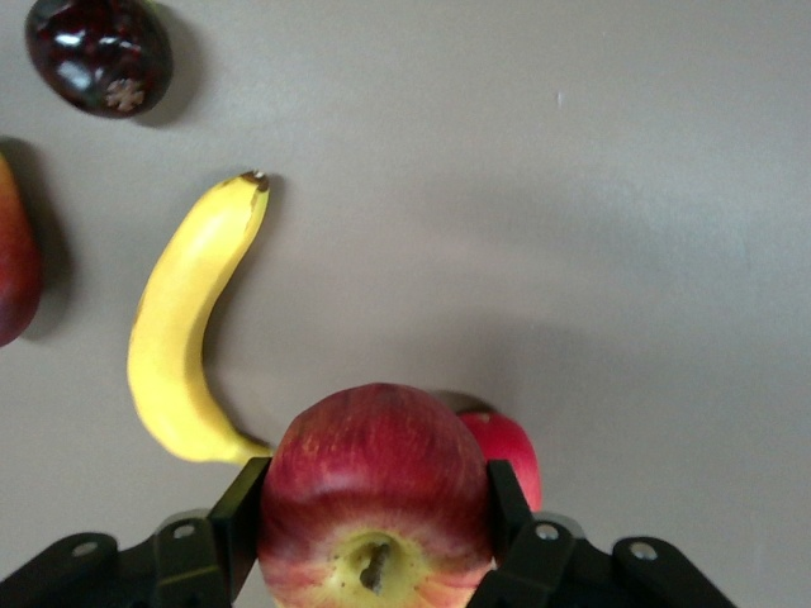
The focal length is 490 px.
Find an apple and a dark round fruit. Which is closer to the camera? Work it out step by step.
Apple: pixel (376, 494), depth ≈ 12.1 cm
Dark round fruit: pixel (99, 53), depth ≈ 22.3 cm
Comparison: 12.1 < 22.3
Closer to the camera: apple
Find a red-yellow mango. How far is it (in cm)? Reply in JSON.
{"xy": [15, 261], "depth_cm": 26.4}
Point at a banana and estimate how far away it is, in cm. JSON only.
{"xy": [185, 337], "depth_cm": 27.9}
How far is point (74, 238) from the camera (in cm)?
29.6
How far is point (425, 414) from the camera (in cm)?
13.9
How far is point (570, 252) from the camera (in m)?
0.297
